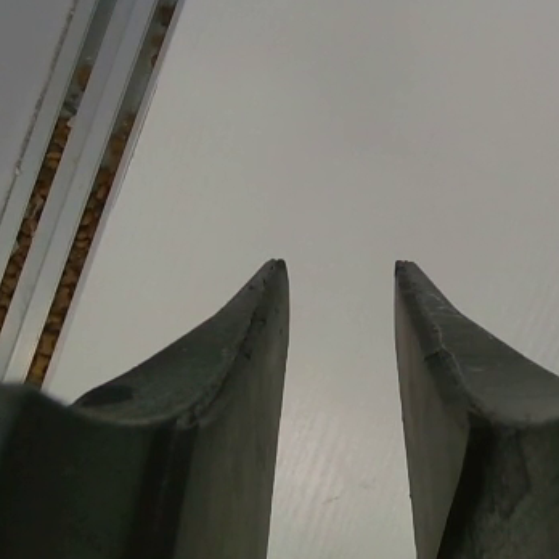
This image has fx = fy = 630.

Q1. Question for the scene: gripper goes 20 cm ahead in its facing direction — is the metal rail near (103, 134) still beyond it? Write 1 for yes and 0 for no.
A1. 0

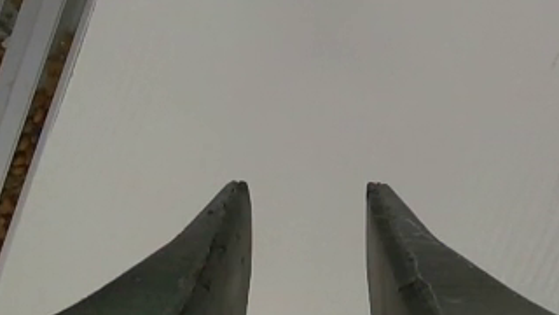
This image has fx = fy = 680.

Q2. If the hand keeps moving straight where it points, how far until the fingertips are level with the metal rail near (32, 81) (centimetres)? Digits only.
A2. 11.7

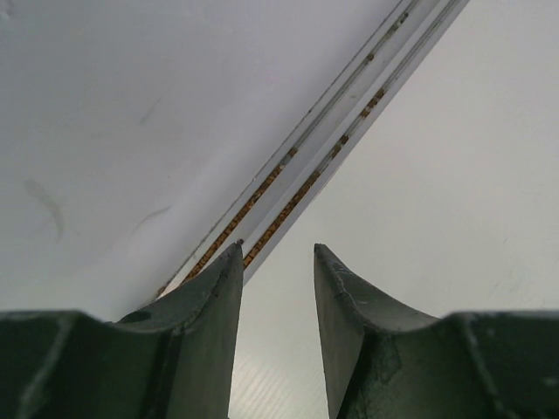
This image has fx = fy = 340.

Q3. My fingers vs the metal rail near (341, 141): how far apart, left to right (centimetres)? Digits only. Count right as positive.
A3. 6.9

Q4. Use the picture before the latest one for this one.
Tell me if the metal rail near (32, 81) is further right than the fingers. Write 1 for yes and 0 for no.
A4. 0

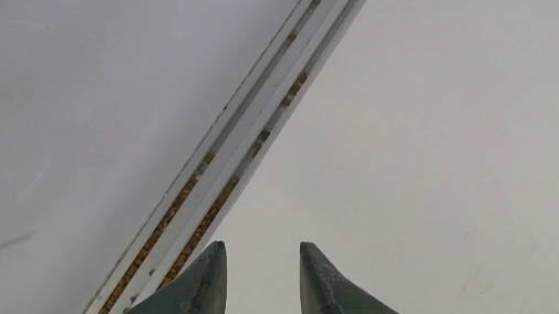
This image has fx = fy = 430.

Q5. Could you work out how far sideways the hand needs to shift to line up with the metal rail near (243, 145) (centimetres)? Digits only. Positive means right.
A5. -1.9

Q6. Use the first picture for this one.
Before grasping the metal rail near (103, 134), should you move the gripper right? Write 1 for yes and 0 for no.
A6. 0

